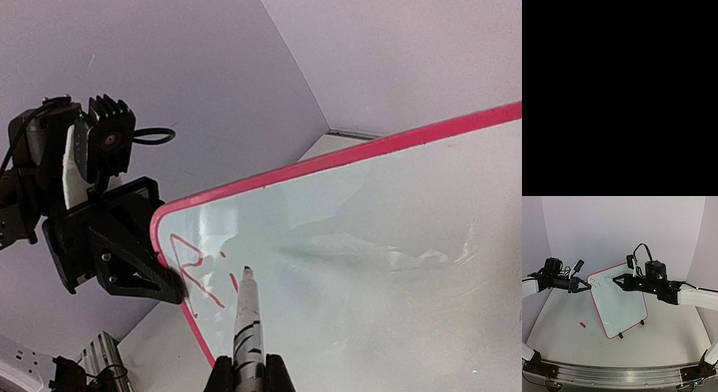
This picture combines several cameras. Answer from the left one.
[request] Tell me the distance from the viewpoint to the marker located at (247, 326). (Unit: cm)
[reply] About 10.2 cm
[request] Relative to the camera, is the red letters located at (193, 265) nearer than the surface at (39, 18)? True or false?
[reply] True
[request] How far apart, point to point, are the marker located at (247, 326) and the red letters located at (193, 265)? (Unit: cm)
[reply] About 8.7 cm
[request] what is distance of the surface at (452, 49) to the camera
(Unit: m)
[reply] About 0.416 m
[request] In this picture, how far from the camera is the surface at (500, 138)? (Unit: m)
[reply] About 0.094 m
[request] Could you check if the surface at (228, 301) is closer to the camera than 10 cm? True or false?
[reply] False
